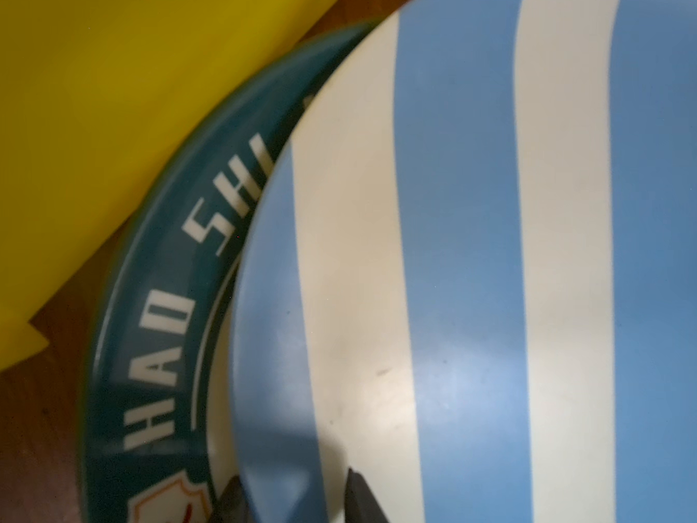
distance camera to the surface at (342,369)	3.8 in
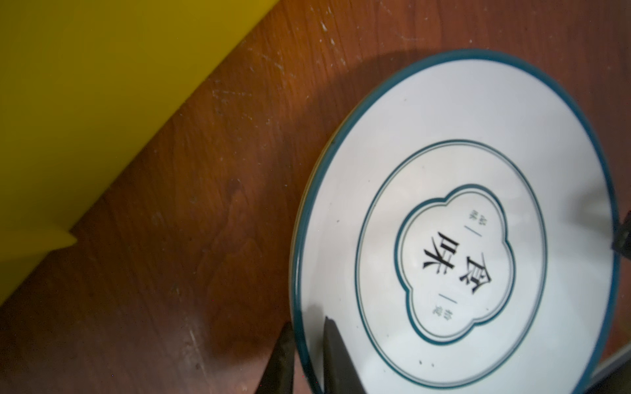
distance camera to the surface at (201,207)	4.2 in
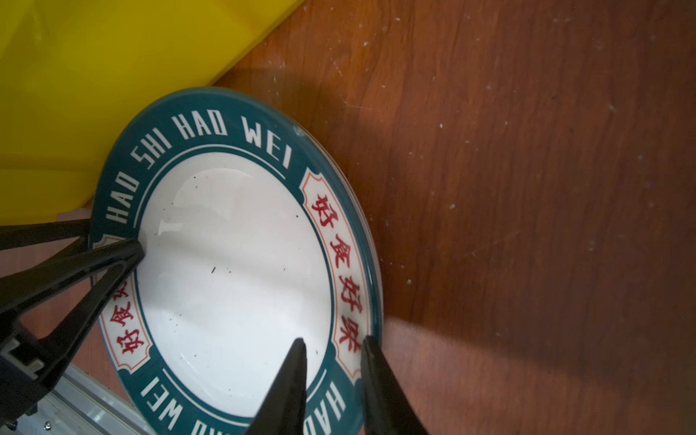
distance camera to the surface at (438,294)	4.9 in
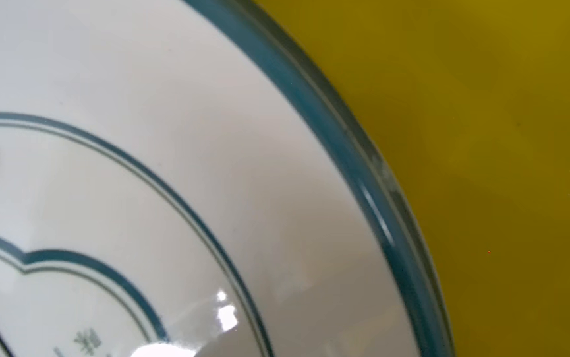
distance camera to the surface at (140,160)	3.6 in
